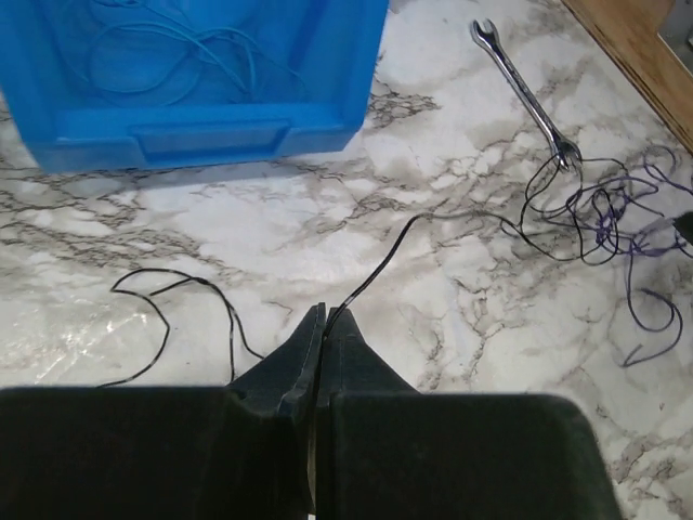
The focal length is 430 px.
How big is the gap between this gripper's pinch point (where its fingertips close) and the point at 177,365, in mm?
113

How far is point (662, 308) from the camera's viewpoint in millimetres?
368

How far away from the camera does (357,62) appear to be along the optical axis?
0.649 feet

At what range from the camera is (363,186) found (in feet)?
0.921

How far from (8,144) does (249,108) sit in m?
0.124

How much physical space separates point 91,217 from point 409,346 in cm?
19.5

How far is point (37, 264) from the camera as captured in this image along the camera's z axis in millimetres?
205

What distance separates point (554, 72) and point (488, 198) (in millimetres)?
159

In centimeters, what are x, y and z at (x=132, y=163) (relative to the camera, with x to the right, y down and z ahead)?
(-10.4, -4.9, 20.2)

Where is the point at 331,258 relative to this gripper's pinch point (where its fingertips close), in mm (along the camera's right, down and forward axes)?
(-4, -23, 114)

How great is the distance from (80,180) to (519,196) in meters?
0.296

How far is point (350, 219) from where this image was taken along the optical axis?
0.273 m

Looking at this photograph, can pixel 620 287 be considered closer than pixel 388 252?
No

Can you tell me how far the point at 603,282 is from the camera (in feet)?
1.141

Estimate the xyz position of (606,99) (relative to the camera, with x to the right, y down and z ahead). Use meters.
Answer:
(0.245, -0.158, 0.399)

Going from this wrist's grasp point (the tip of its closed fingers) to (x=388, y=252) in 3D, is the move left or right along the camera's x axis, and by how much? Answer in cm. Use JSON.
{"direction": "right", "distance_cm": 3.2}

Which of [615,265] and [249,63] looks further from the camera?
[615,265]

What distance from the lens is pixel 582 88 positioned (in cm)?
38.8

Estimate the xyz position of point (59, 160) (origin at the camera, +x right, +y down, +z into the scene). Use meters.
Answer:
(-0.127, -0.046, 0.183)

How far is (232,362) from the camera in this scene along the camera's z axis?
0.229 m

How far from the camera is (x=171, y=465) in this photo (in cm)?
3.0

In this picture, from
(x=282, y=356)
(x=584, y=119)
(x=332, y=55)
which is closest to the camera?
(x=282, y=356)

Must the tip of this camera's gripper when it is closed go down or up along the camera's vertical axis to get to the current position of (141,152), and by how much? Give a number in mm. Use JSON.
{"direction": "up", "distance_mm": 70}

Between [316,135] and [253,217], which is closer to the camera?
[316,135]

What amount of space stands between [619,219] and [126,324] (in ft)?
1.286

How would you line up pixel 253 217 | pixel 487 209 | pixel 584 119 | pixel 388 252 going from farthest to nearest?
pixel 584 119
pixel 487 209
pixel 388 252
pixel 253 217

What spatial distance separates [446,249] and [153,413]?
10.90 inches
